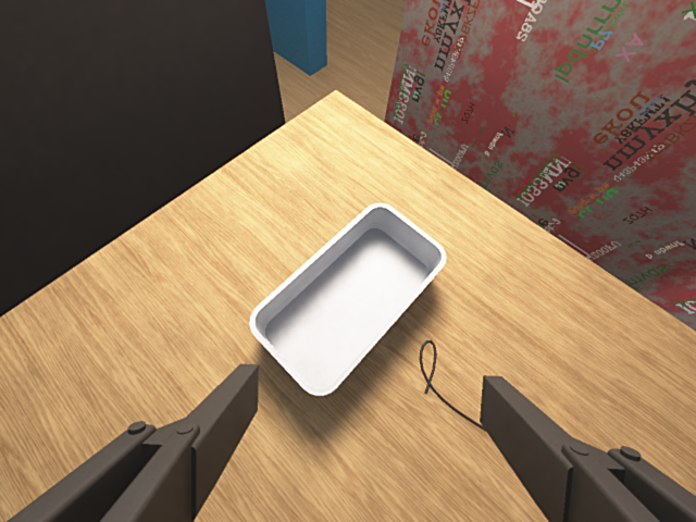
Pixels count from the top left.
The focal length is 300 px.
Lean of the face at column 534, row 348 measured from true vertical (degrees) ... 90
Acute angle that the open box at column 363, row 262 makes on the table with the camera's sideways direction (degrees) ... 47
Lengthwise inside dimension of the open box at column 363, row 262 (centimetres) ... 22.5
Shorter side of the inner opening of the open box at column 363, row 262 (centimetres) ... 11.4
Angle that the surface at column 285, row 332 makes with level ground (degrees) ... 0
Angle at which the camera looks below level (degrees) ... 65
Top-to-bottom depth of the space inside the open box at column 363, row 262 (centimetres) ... 5.6
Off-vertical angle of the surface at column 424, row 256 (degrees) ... 1
